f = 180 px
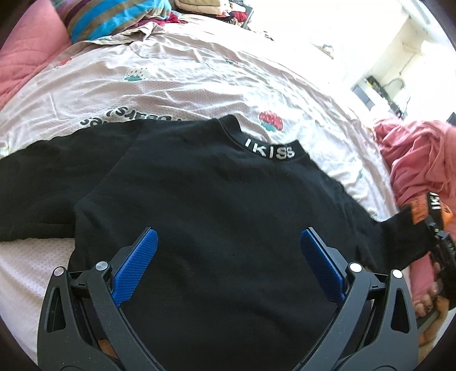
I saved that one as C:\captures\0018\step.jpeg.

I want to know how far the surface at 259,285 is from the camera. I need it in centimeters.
Close to 15.7 centimeters.

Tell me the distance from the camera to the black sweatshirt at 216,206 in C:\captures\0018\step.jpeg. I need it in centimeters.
Roughly 19.0 centimeters.

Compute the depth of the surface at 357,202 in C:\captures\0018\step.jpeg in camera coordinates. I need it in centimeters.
Close to 30.9 centimeters.

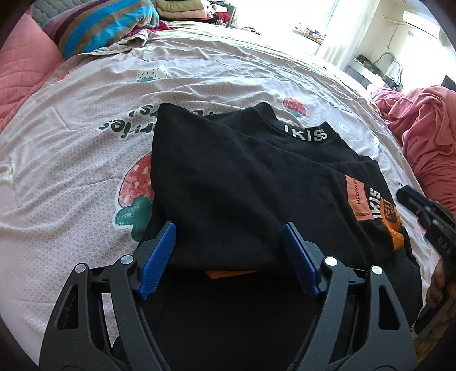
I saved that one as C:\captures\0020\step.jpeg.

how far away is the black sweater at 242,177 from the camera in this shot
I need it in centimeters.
14.5 centimeters.

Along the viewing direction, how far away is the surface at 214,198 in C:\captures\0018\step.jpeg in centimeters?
Somewhere near 19.4 centimeters.

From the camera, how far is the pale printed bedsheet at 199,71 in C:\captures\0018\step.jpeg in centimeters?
Roughly 34.6 centimeters.

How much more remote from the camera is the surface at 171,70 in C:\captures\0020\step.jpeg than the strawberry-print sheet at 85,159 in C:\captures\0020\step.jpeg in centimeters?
The gap is 14.3 centimeters.

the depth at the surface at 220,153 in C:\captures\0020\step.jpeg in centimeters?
The depth is 15.5 centimeters.

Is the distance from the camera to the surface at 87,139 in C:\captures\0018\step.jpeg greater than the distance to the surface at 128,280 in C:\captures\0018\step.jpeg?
yes

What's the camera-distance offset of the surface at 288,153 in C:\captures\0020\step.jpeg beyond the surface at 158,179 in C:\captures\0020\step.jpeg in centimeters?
By about 6.2 centimeters.

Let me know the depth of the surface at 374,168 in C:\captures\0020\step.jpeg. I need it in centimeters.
The camera is 25.1 centimeters from the surface at 374,168 in C:\captures\0020\step.jpeg.

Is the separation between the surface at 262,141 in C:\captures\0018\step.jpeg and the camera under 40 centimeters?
yes

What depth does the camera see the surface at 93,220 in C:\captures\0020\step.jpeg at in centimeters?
It's 11.4 centimeters away.

